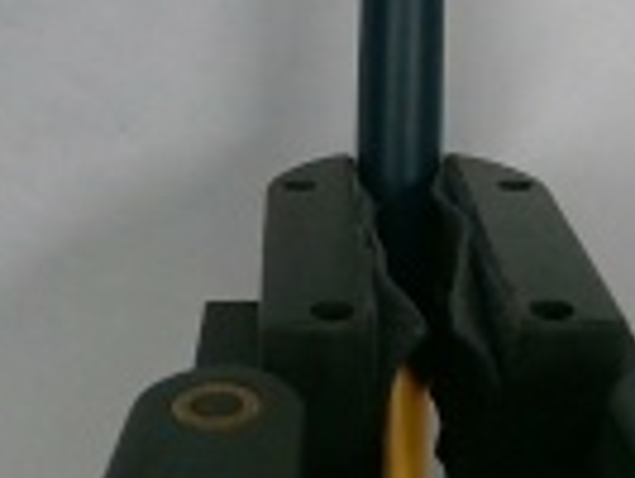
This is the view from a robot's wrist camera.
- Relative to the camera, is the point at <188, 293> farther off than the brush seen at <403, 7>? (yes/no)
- yes
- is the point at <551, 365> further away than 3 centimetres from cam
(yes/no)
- yes
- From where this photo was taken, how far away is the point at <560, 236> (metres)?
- about 0.085 metres
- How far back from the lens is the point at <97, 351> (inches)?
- about 4.8 inches
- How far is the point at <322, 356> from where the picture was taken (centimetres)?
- about 7.0 centimetres
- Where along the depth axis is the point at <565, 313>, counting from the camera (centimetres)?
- about 7.4 centimetres
